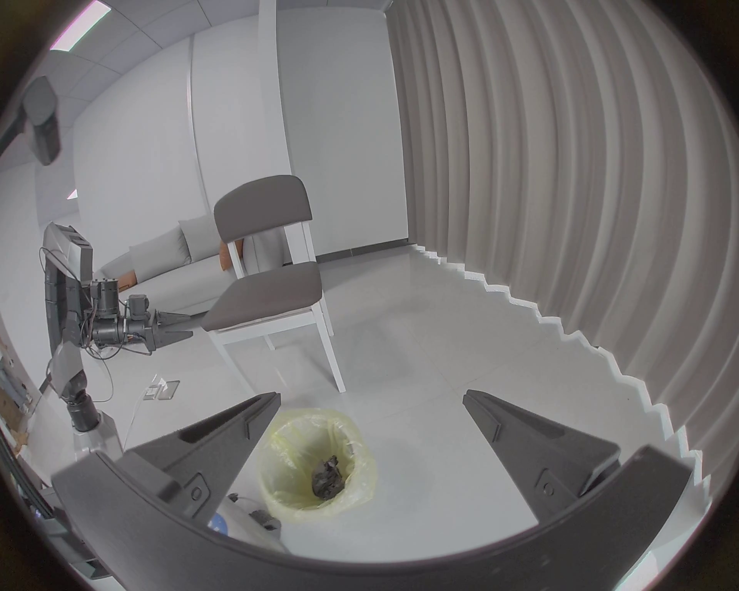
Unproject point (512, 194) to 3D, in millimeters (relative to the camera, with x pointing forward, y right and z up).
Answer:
(898, 820, 579)

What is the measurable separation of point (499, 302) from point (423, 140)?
4.686ft

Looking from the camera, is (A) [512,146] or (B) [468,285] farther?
(B) [468,285]

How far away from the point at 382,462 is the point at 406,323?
701 millimetres

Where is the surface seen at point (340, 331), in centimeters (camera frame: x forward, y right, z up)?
(108.7, -15.4, -19.0)

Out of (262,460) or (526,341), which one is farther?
(526,341)

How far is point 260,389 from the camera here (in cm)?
78.6

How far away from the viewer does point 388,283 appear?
1.51 meters

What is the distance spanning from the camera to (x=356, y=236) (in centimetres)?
210.0

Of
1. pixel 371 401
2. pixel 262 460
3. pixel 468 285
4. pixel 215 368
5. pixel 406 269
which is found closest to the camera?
pixel 262 460

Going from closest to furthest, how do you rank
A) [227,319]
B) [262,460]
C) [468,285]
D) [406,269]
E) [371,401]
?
[262,460], [227,319], [371,401], [468,285], [406,269]

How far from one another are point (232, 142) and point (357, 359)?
2.20 m

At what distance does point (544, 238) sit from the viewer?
797 millimetres

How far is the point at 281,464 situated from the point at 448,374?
2.184 feet

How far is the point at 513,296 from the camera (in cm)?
107.0

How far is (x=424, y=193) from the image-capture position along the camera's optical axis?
172.2 cm

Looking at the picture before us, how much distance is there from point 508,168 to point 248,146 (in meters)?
2.12

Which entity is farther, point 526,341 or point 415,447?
point 526,341

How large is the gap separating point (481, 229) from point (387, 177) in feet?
3.77

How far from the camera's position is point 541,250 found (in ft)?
2.74

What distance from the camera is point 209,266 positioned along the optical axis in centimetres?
119.6

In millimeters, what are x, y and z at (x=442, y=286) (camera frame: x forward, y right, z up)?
(1369, 531, 74)

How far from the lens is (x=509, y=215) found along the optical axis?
0.97 metres
